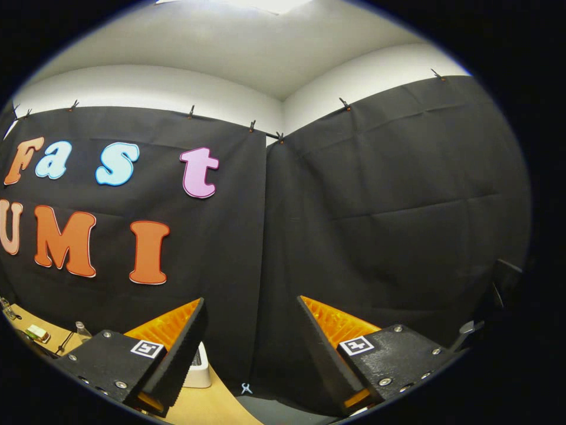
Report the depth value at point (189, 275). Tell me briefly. The range from the camera to point (189, 275) is 60.5 cm.
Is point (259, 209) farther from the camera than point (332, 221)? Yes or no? Yes.
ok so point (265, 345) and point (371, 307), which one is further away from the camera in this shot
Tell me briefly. Of point (265, 345) and point (371, 307), the more remote from the camera is point (265, 345).
